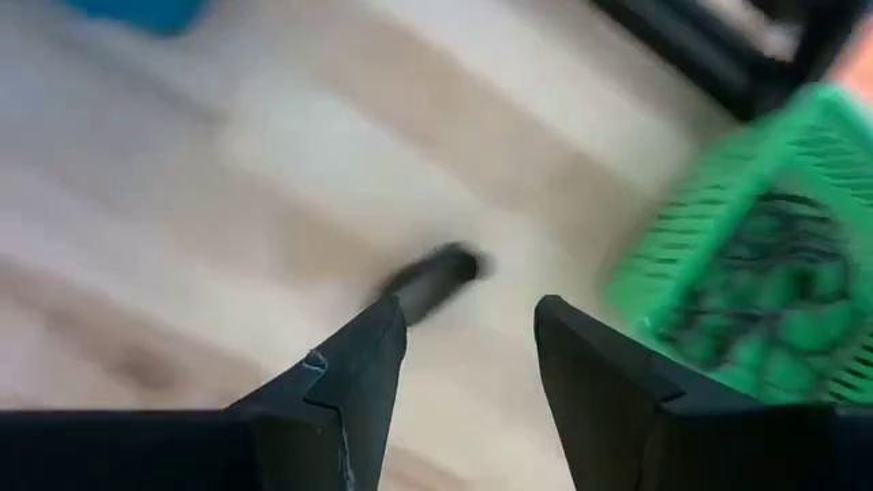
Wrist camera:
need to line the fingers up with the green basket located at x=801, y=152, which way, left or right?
right
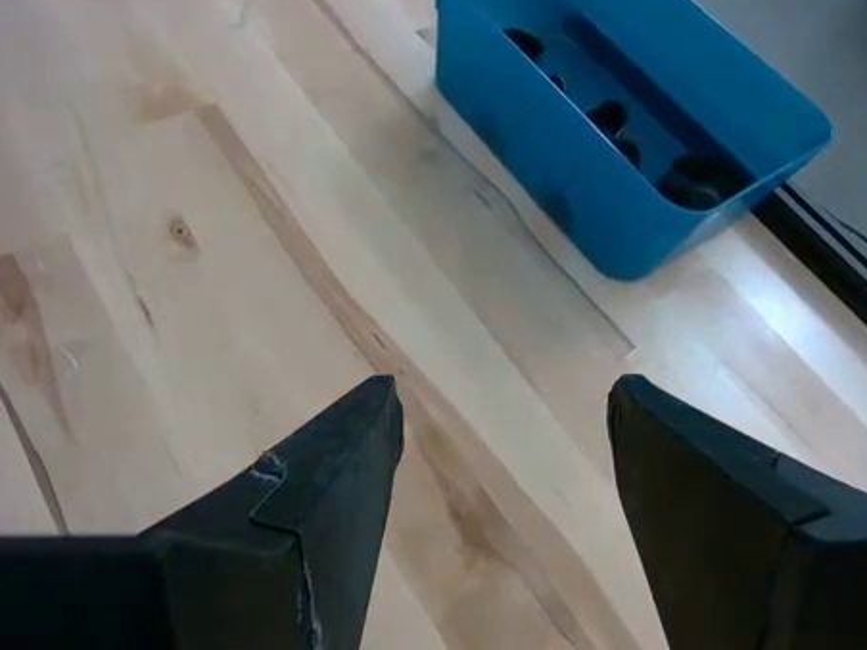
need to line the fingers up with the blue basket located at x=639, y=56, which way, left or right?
right
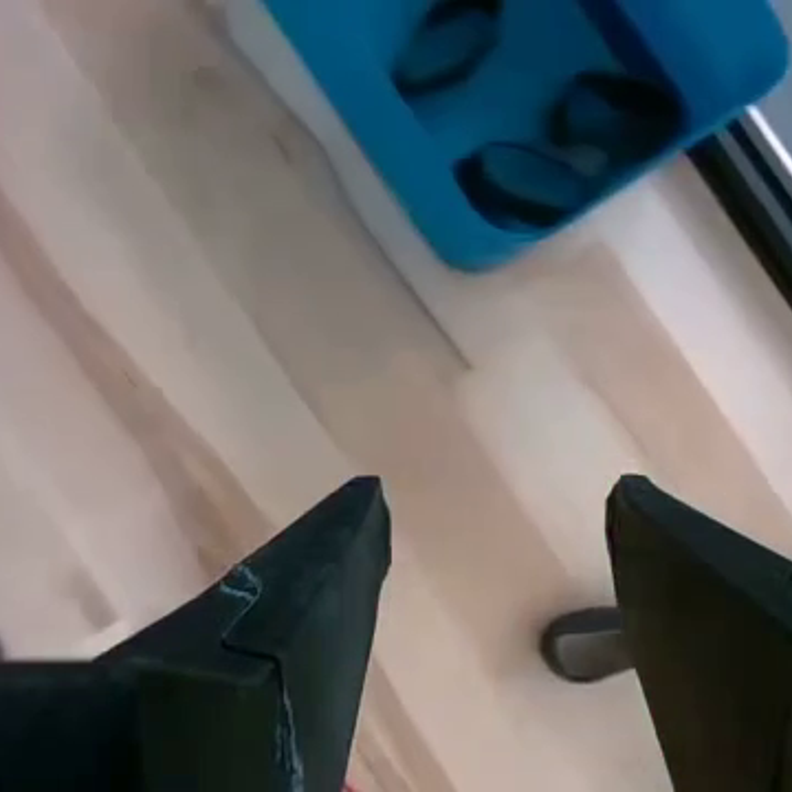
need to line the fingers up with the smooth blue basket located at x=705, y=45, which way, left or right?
right
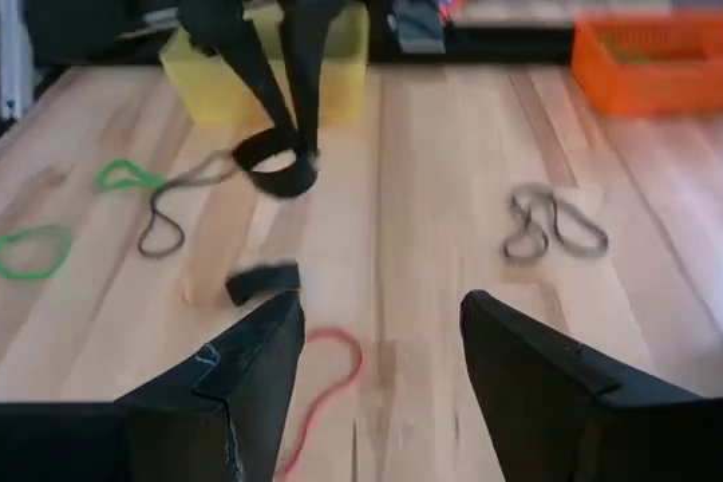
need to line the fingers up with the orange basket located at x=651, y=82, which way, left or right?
right
